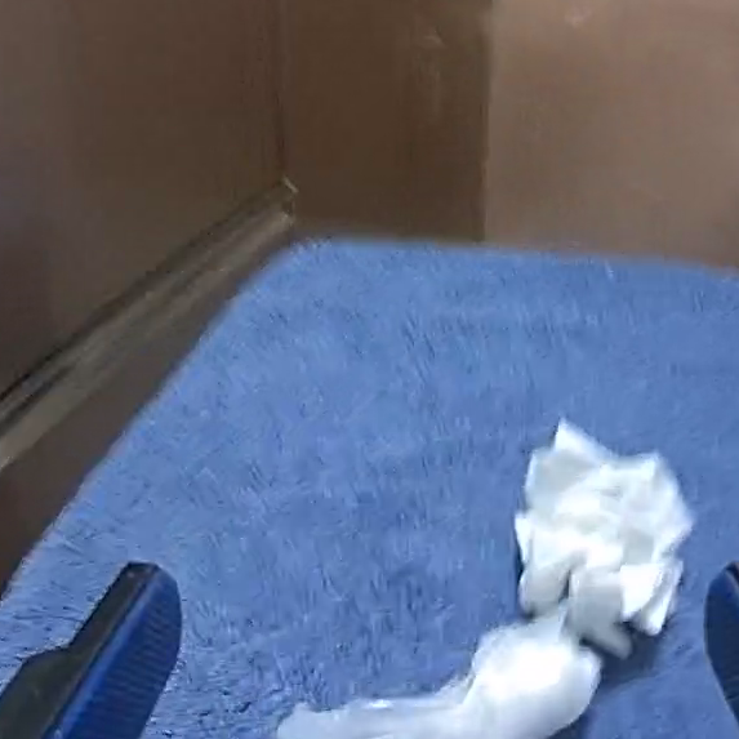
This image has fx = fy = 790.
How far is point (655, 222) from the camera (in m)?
1.219
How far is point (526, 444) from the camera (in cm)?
33.3
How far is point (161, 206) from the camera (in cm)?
52.5
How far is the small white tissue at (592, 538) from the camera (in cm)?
25.4
